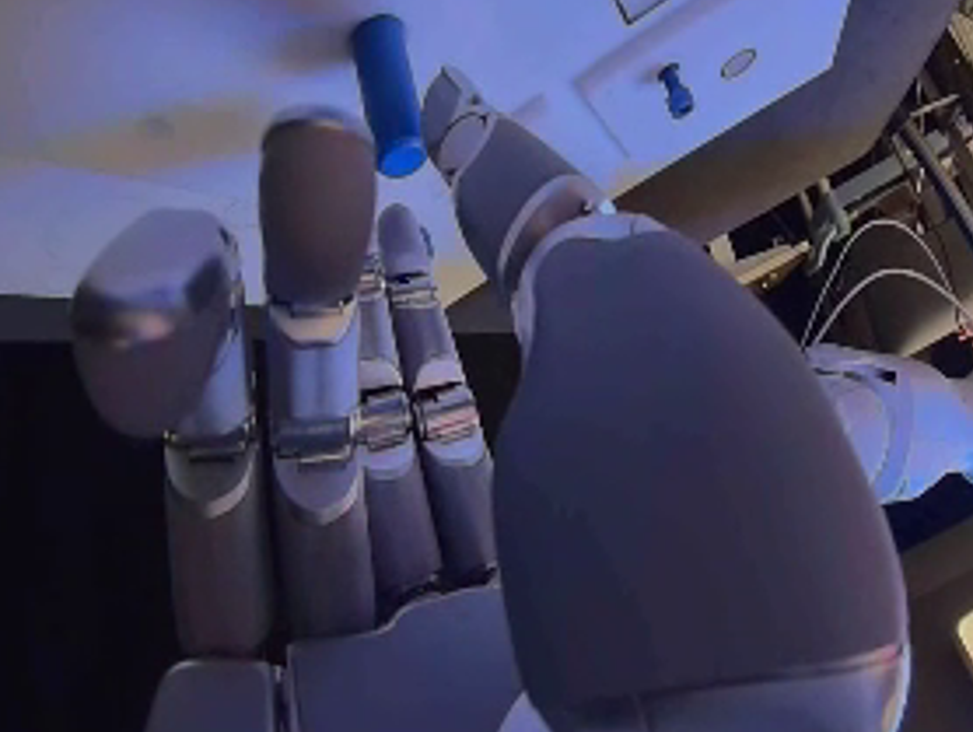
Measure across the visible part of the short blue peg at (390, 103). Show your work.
True size ≈ 4.3 cm
Opposite edges: (373, 19), (406, 177)
Size in pixels = √((406 − 373)² + (177 − 19)²) = 161 px
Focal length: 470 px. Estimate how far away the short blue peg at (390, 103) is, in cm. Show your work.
Depth = focal length × true size ÷ size in pixels = 470 × 4.3 ÷ 161 = 12.6 cm
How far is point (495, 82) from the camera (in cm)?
19.1
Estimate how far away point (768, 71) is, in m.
0.262
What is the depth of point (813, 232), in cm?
136.6
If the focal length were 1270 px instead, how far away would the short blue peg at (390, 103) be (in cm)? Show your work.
Depth = focal length × true size ÷ size in pixels = 1270 × 4.3 ÷ 161 = 33.9 cm
